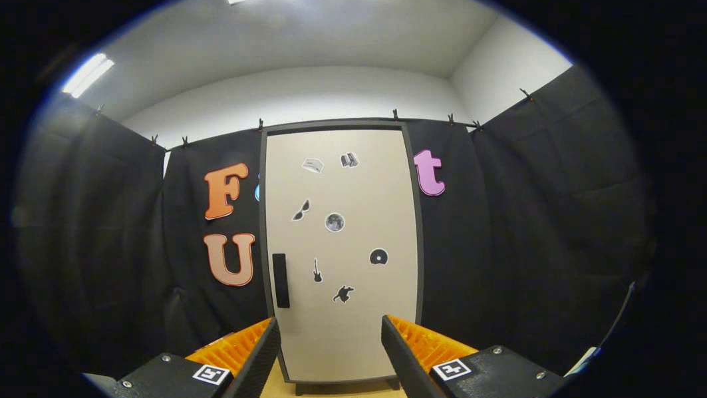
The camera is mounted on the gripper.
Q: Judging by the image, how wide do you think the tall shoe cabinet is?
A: 367 mm
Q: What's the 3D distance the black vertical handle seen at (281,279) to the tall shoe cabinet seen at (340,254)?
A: 153 mm
